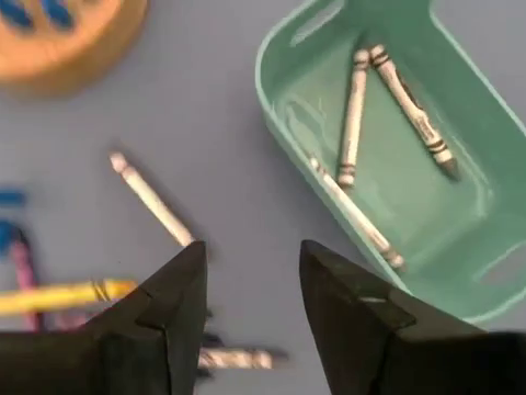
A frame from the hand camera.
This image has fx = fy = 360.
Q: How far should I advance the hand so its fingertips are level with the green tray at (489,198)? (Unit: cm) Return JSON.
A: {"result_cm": 9.7}
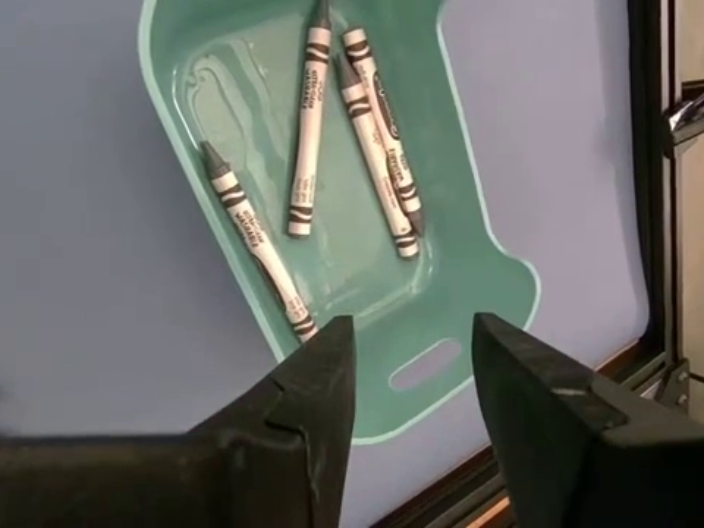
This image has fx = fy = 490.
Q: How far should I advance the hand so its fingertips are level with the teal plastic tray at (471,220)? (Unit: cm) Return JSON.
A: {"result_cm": 10.2}
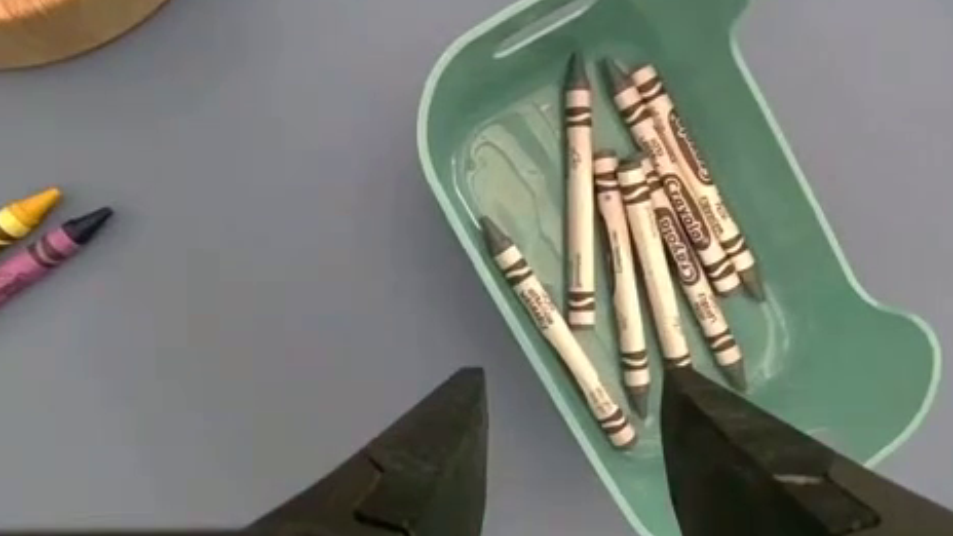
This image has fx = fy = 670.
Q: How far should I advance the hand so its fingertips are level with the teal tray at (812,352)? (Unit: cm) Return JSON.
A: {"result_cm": 11.1}
